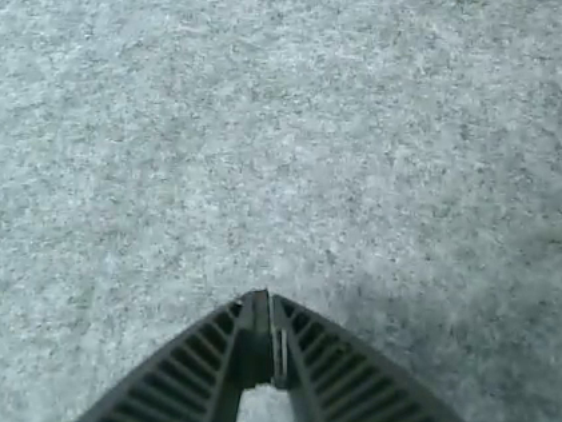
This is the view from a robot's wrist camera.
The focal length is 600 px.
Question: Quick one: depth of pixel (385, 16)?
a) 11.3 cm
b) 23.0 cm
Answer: b

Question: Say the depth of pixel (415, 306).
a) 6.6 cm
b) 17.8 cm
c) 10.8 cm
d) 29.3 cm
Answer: b

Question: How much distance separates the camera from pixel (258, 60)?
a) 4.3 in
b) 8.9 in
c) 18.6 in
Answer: b

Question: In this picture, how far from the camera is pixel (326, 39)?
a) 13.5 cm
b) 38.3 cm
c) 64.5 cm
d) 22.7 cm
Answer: d

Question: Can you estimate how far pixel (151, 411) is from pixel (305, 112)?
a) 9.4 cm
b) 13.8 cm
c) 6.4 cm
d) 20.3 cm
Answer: b

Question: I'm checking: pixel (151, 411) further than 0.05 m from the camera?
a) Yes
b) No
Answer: a

